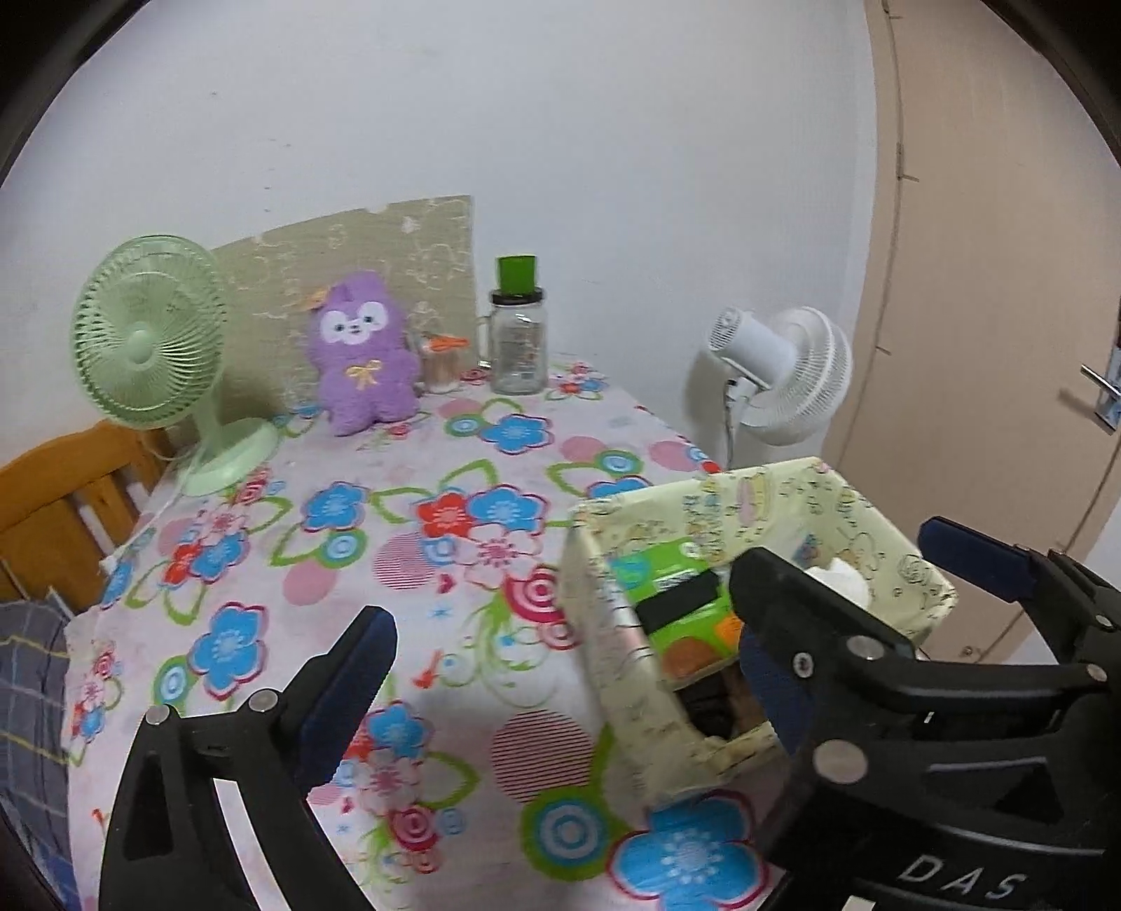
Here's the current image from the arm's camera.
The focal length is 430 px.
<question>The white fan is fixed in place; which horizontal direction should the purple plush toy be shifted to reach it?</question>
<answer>right</answer>
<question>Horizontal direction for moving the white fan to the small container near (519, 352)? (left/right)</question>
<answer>left</answer>
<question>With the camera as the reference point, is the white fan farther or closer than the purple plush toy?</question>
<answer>farther</answer>
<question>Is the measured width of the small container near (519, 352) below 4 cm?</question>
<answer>no</answer>
